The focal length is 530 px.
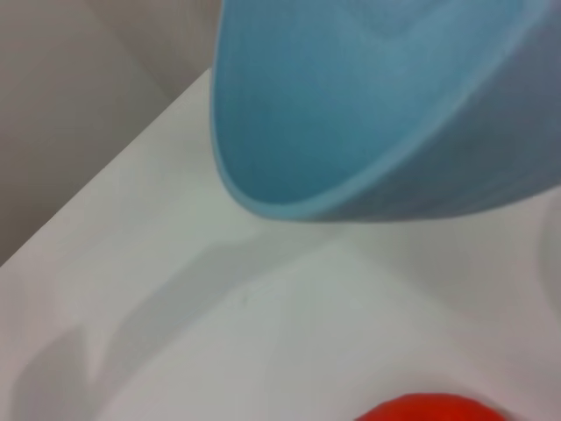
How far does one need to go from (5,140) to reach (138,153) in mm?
680

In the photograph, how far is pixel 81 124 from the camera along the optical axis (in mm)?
1214

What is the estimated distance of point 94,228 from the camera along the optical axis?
0.574 m

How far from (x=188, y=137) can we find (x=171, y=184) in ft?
0.228

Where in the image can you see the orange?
[429, 410]

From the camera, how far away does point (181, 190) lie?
0.528 m

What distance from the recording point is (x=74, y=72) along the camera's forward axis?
115.5 cm

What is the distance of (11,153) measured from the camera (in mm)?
1173

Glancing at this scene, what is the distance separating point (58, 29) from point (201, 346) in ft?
3.148

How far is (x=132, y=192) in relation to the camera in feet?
1.894

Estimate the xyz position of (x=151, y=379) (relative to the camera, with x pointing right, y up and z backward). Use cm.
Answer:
(-10.1, -12.5, -39.8)

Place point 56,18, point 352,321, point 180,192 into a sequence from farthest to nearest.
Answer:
1. point 56,18
2. point 180,192
3. point 352,321

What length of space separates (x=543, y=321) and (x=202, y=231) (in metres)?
0.285

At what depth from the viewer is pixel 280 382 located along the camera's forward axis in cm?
33.6

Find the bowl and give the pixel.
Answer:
[368,115]

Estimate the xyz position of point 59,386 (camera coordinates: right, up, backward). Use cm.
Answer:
(-19.1, -14.7, -45.0)

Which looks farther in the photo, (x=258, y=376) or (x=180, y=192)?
(x=180, y=192)

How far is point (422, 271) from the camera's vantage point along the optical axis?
1.073 feet

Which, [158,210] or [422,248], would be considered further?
[158,210]
